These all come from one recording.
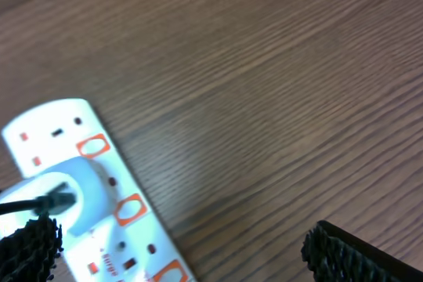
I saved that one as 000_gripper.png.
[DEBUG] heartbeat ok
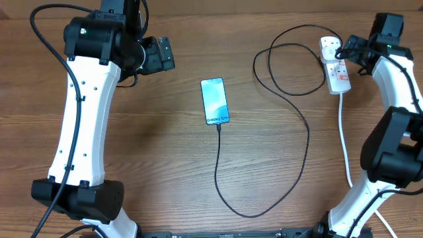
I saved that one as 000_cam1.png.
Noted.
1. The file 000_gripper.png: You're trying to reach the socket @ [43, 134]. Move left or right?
left
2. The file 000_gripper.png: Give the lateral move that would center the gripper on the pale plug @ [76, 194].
left 2.5 inches
